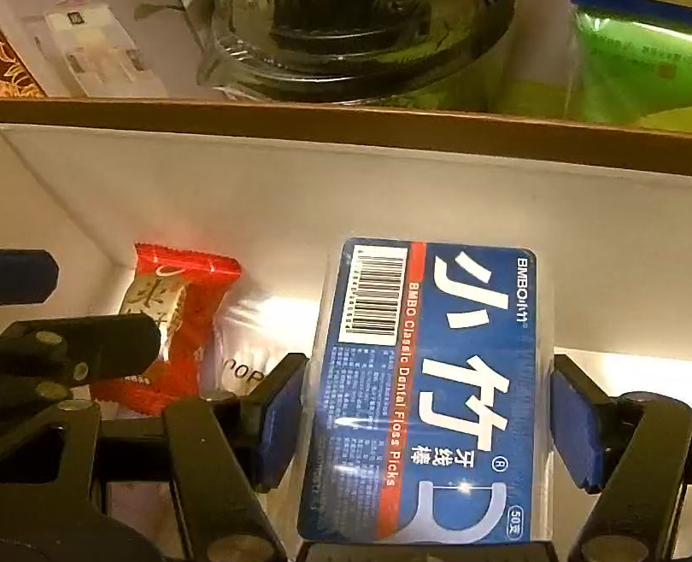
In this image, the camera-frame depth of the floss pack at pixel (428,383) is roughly 125 mm.
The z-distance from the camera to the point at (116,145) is 200 mm.
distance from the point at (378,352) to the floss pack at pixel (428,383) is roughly 12 mm
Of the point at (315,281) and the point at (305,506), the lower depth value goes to the point at (305,506).
